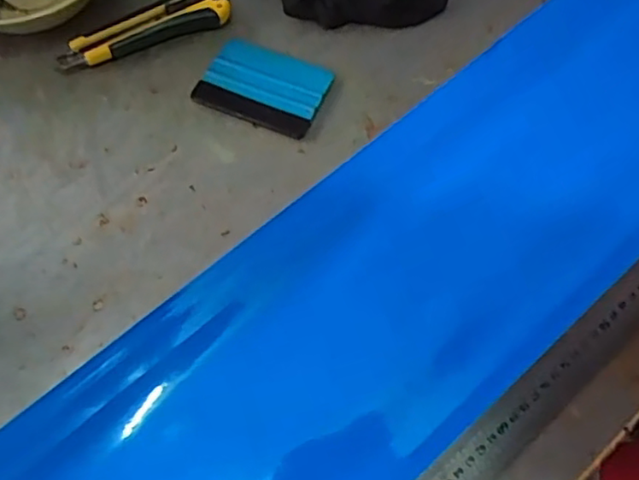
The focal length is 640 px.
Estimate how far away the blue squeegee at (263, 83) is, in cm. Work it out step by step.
Edge pixels: (207, 67), (320, 107)
Actual span ≈ 9.7 cm
Span in the image = √((320 - 207)² + (107 - 67)²) = 120 px
Depth = focal length × actual span / span in the image = 640 × 9.7 / 120 = 51.7 cm
